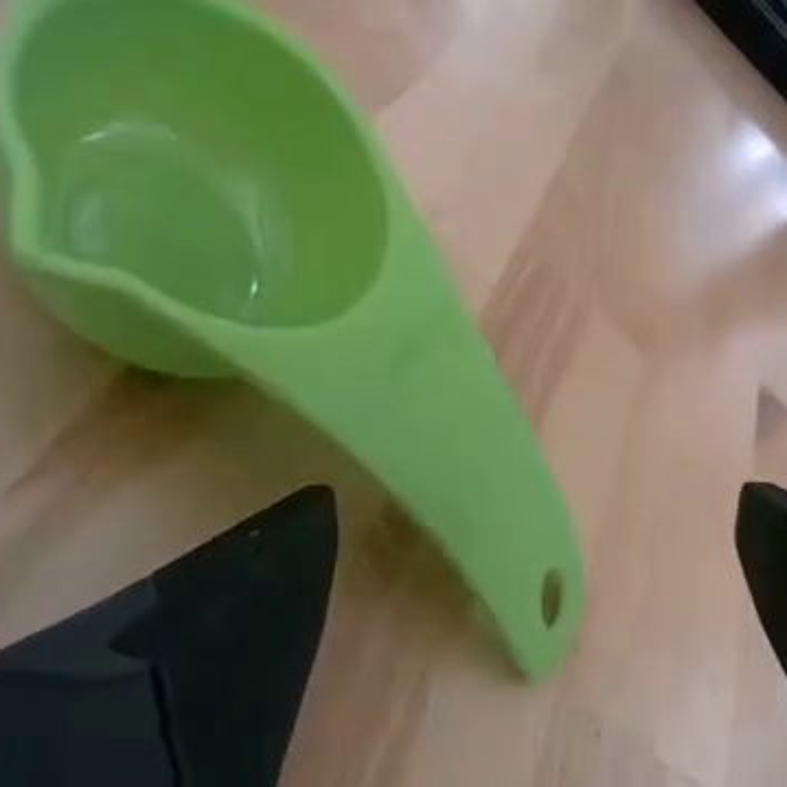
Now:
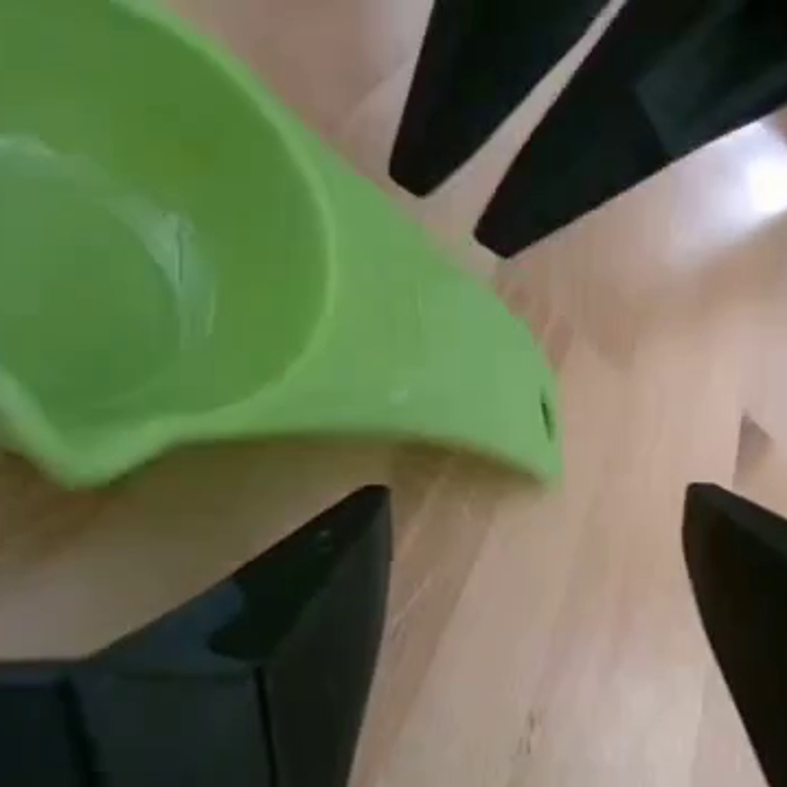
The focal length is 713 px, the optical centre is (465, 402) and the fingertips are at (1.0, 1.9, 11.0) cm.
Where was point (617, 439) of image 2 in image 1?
[639, 407]
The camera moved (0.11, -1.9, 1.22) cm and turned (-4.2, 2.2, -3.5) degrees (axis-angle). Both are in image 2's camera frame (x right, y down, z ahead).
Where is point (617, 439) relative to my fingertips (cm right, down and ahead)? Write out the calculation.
In image 1: (639, 407)
Lens distortion: small
Corrected for the turn = (639, 407) rotated by (4.2, -2.2, 3.5) degrees = (611, 365)
Shift in y = 365 - 439 = -74 px
Pixels from centre = 365 - 402 = -37 px
Depth = (focal length * move down - pixels from centre * move ahead) / shift = (713 * (-1.9) - (-37) * 1.22) / (-74) = (-1354.7 - (-45.14)) / (-74) = -1309.56 / (-74) = 17.7 cm
Right of the camera = (x - centre x) * depth / focal length = (617 - 465) * 17.7 / 713 = 3.8 cm
Down from the camera = (y - centre y) * depth / focal length = (439 - 402) * 17.7 / 713 = 0.9 cm
From the fingertips = (right, down, depth) - fingertips = (3.8, 0.9, 17.7) - (1.0, 1.9, 11.0) = (2.8, -1.0, 6.7) cm
Between the fingers? no
